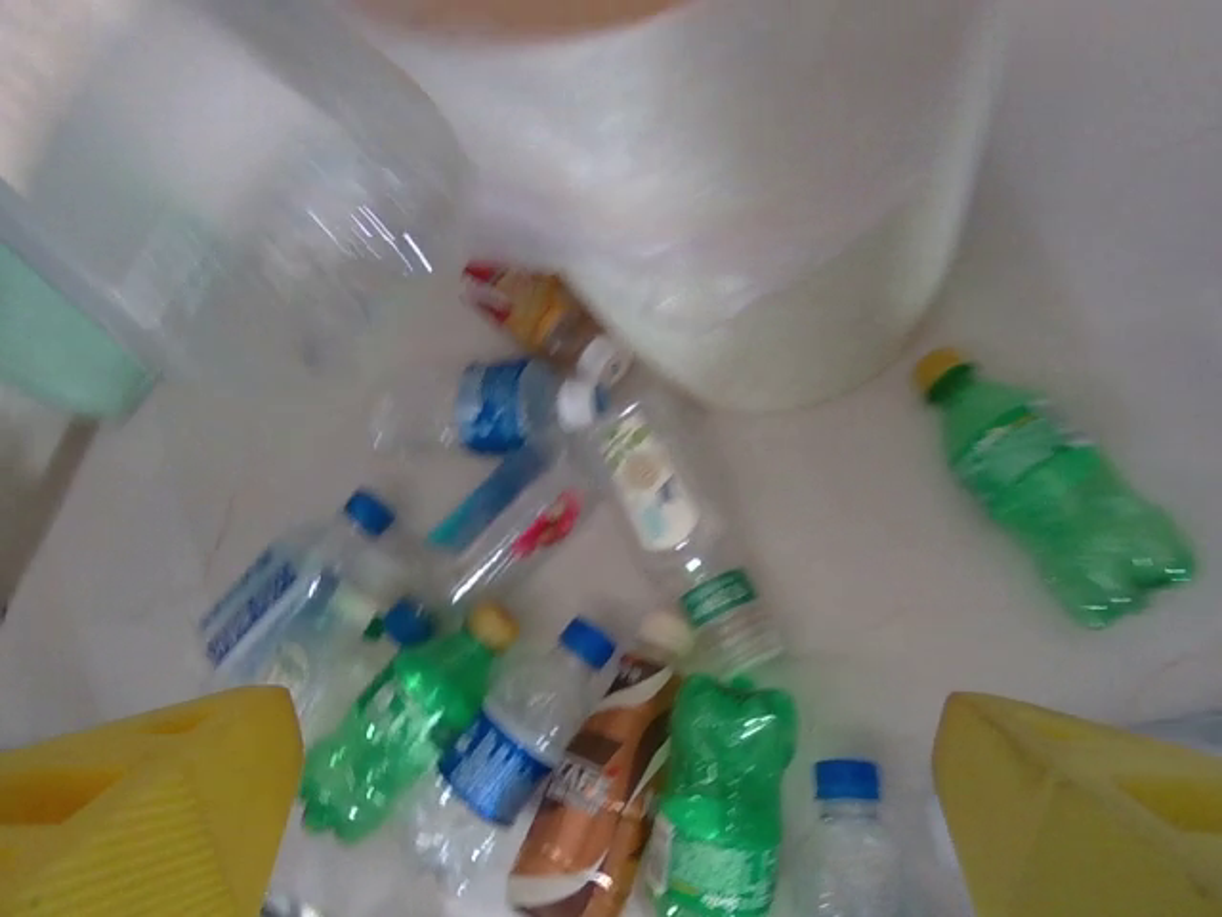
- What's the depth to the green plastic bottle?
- 34.3cm.
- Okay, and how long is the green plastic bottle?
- It's about 15.6cm long.
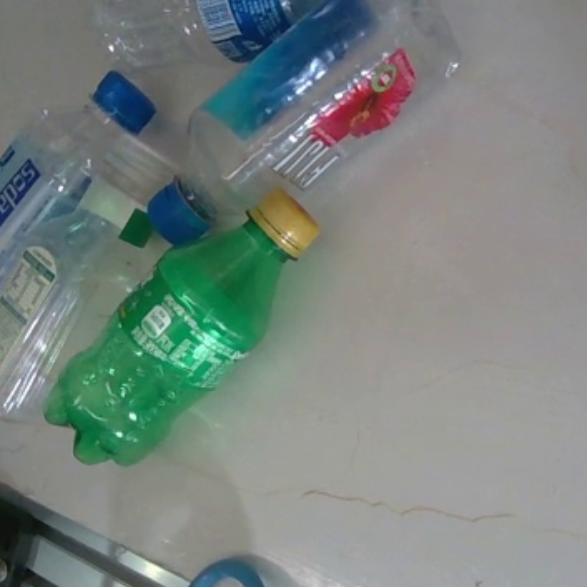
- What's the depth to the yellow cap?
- 28.7cm.
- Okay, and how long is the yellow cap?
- It's about 2.7cm long.
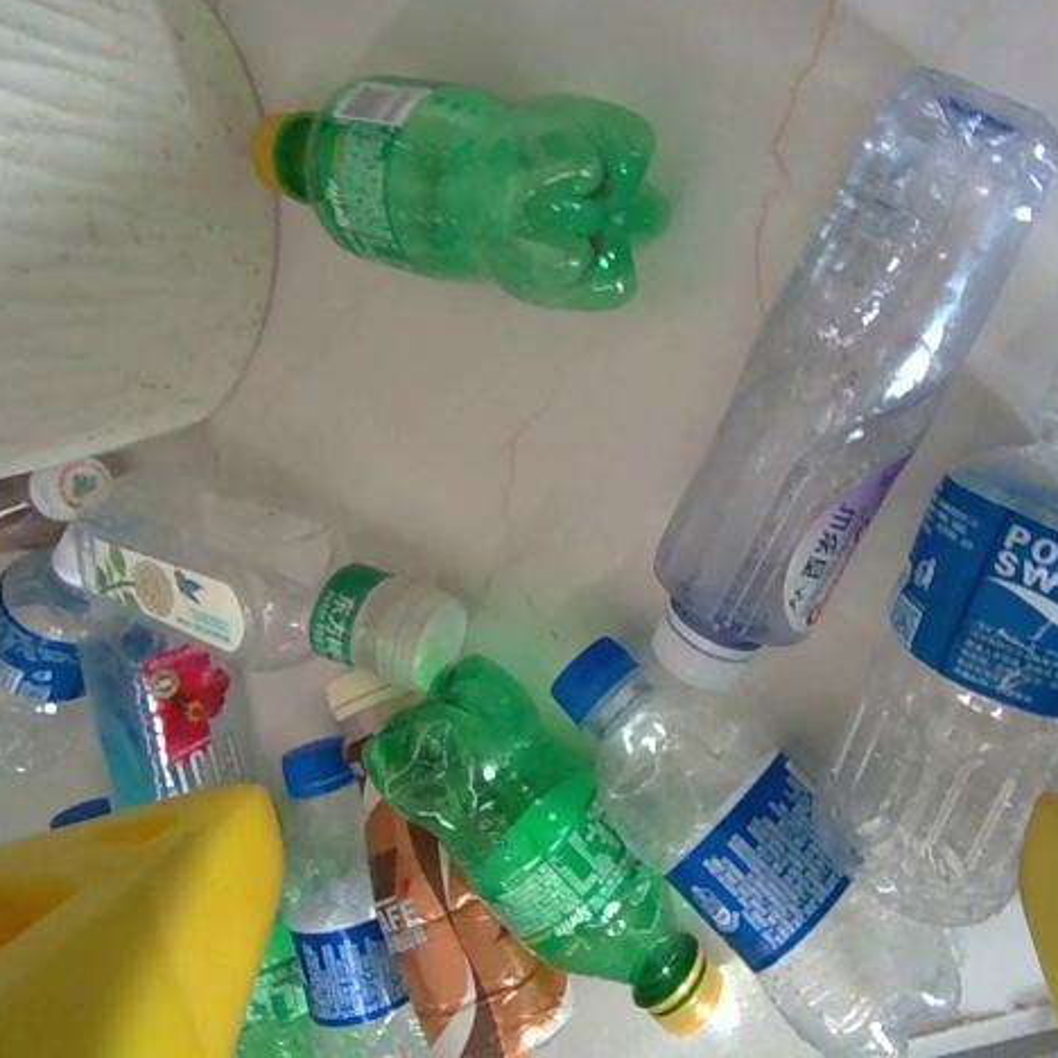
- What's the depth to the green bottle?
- 25.3cm.
